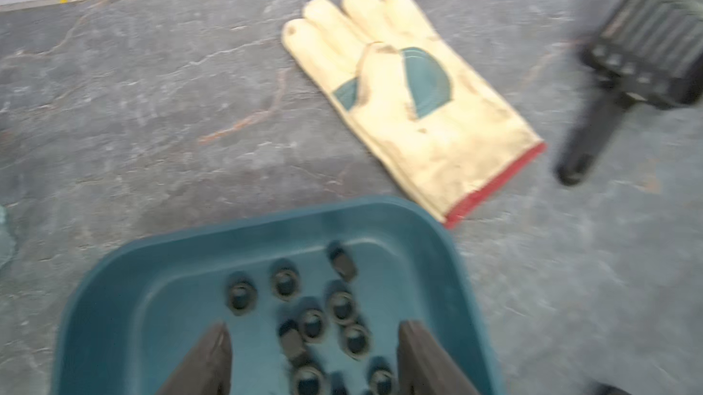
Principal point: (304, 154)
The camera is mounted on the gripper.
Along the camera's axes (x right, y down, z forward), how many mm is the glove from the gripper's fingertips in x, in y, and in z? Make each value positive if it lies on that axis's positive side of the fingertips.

[126, -64, 198]

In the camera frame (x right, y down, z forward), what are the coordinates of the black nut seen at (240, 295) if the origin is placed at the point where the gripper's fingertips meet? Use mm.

[-54, 52, 155]

